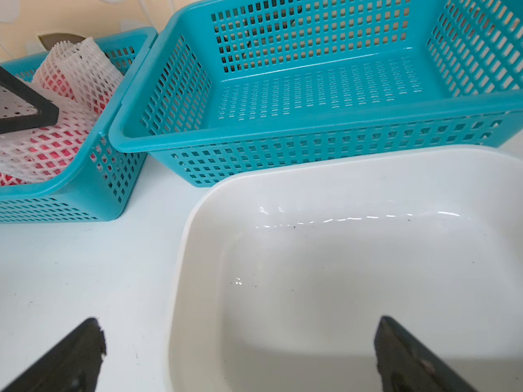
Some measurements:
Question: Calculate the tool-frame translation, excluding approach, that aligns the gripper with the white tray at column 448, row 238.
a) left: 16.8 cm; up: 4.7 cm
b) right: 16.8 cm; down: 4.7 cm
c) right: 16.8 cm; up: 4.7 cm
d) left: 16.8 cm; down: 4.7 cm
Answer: b

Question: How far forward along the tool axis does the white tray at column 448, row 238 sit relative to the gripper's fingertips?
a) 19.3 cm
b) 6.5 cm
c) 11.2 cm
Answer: c

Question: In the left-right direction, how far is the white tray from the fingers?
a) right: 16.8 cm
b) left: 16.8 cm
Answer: a

